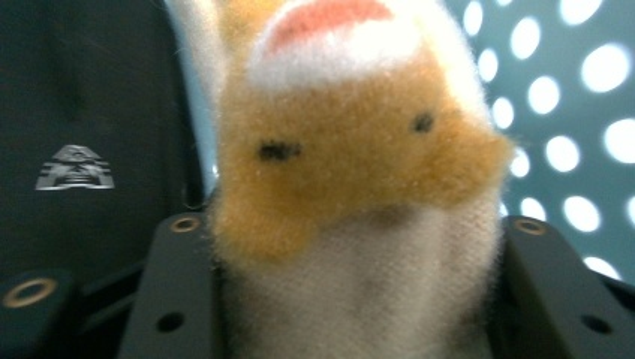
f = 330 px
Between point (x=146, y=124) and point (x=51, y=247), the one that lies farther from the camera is point (x=146, y=124).
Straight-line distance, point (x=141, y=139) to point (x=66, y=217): 2.9cm.
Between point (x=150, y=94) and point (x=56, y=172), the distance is 3.5cm.
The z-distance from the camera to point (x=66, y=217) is 8.6cm.
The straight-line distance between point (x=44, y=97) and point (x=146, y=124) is 2.5cm.
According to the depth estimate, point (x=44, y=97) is 8.8cm from the camera.
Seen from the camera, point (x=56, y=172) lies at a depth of 8.6cm.
